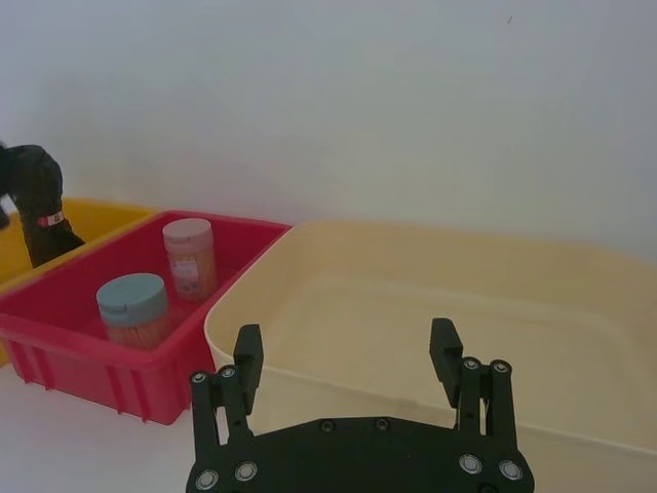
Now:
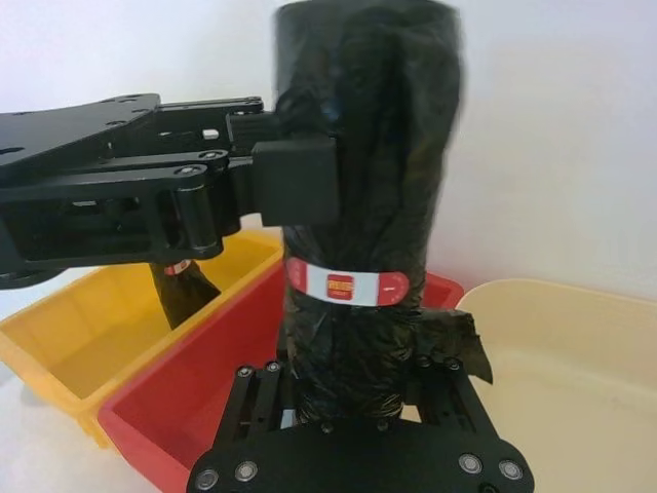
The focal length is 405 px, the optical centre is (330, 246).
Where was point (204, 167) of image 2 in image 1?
moved
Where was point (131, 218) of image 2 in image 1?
moved
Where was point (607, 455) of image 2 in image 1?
[384, 324]
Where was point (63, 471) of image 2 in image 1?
out of view
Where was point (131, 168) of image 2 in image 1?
moved
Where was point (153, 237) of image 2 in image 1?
moved
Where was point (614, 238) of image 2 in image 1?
[383, 185]
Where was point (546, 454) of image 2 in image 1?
[346, 329]
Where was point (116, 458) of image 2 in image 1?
out of view
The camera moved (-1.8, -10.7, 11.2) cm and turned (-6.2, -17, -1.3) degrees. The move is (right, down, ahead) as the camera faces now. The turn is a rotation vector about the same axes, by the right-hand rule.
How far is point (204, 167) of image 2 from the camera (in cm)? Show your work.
Match in image 1: it moved, so can't triangulate
Depth ≈ 8.2 cm
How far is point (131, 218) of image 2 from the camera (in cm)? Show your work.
Match in image 1: it moved, so can't triangulate
Depth ≈ 8.3 cm
